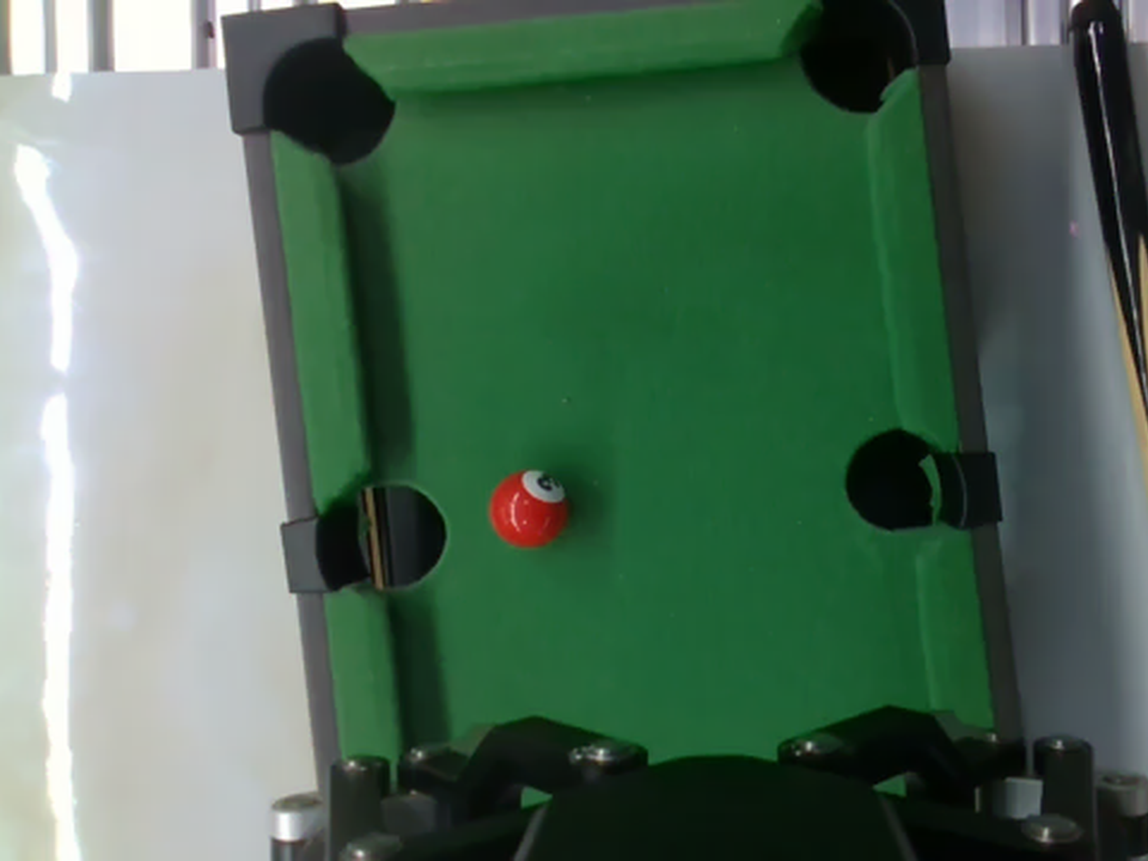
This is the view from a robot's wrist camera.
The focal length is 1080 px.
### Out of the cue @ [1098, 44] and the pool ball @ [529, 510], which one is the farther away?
The cue

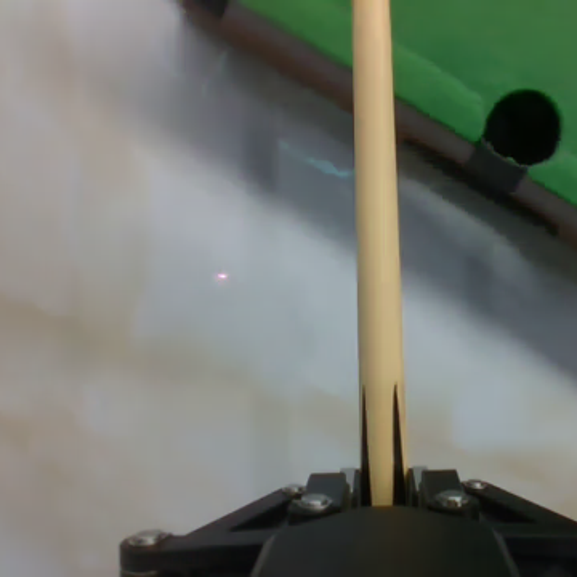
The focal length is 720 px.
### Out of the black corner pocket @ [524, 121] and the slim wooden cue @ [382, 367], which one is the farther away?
The black corner pocket

